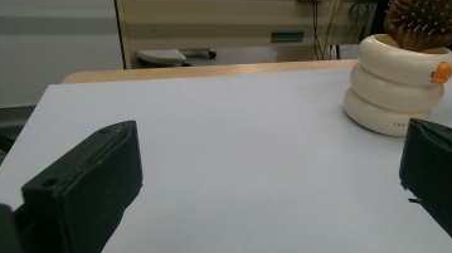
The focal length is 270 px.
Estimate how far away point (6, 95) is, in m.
1.218
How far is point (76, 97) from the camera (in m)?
0.336
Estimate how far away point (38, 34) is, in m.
1.152
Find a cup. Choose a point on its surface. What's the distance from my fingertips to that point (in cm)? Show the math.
Where the fingertips would meet: pixel (265, 131), depth ≈ 11.4 cm
Cup: pixel (398, 91), depth ≈ 29.0 cm
Forward = object depth − fingertip depth = 29.0 − 11.4 = 17.6 cm
Right of the fingertips ≈ 15.7 cm
Down from the fingertips ≈ -3.1 cm
Total distance = √(forward² + right² + down²) = √(17.6² + 15.7² + (-3.1)²) = 23.8 cm
